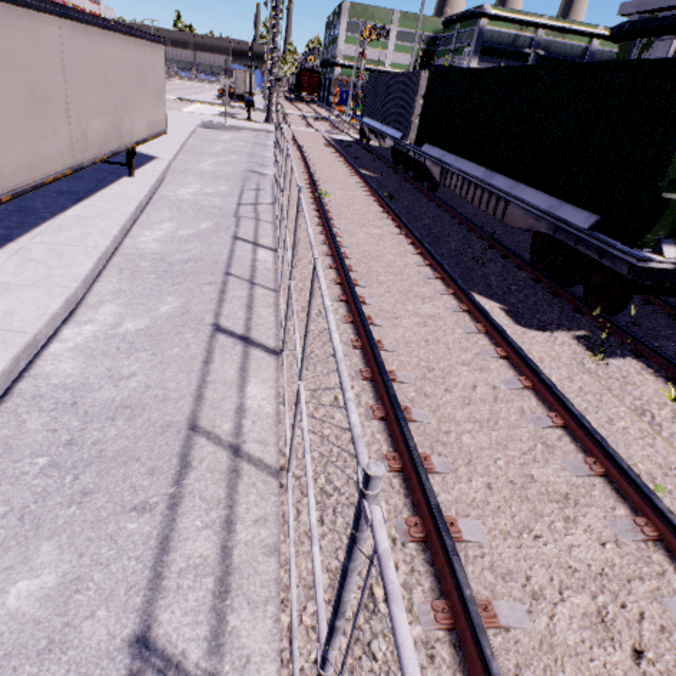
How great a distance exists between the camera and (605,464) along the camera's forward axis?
4724mm

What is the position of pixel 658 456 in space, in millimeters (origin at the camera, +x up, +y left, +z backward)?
(-1293, -3535, -5229)

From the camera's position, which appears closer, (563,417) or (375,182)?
(563,417)

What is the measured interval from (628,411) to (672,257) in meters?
2.65

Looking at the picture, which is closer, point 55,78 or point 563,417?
point 563,417

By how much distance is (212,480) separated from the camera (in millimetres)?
4092

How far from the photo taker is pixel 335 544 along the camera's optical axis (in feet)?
11.8

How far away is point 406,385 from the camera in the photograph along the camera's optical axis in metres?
5.56

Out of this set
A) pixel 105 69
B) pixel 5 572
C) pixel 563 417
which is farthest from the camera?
pixel 105 69

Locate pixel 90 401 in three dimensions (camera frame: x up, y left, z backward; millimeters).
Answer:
(-717, 2830, -5201)

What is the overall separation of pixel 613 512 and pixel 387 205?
10.9 meters

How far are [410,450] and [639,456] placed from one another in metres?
2.74

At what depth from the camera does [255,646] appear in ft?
9.85

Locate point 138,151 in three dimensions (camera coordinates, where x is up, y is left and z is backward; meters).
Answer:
(7.01, 7.47, -16.63)

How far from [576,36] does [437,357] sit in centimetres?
7375

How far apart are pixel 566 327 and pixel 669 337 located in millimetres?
1861

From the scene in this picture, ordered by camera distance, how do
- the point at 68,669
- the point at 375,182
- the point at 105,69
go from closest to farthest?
the point at 68,669 < the point at 105,69 < the point at 375,182

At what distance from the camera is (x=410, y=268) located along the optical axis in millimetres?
9348

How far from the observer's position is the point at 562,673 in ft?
9.86

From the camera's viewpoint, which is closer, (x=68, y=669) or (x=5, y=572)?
(x=68, y=669)

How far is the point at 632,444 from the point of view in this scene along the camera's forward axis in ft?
17.3

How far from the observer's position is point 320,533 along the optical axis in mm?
3688

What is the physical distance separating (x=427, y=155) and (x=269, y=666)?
1569 cm
